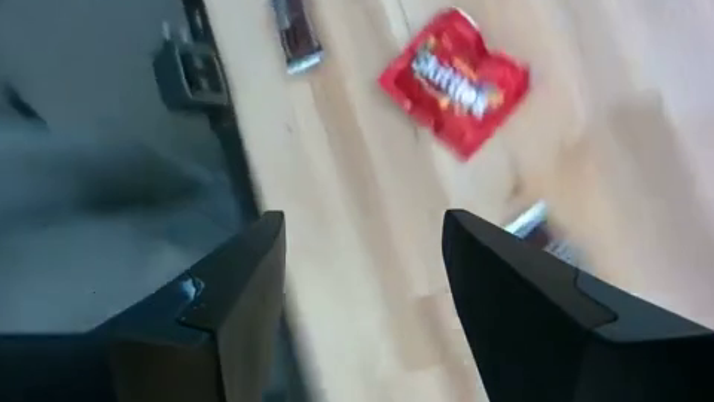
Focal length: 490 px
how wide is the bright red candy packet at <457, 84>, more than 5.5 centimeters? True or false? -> True.
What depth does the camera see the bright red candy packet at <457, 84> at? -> Approximately 31.1 centimeters.
